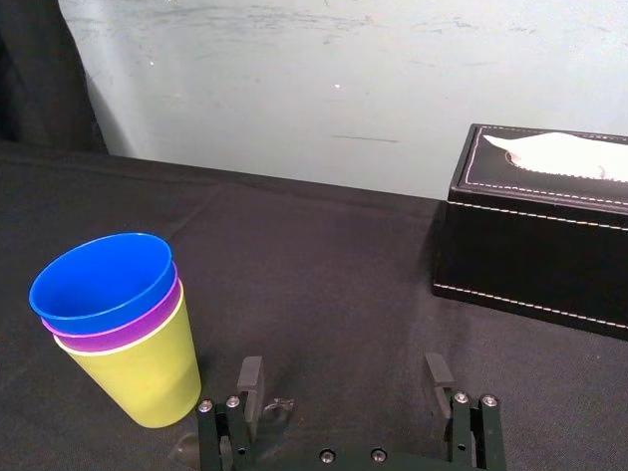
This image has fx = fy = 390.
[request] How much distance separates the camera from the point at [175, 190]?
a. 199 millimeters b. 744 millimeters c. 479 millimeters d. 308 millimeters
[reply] c
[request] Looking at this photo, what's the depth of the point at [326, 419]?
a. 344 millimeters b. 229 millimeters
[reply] b
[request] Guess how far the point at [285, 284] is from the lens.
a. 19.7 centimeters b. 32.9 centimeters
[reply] b
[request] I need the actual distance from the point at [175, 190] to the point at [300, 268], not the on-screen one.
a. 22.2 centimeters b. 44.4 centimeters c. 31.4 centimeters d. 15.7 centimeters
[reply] a
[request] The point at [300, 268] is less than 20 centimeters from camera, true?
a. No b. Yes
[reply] a
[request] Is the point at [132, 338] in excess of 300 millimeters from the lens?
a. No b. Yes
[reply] a
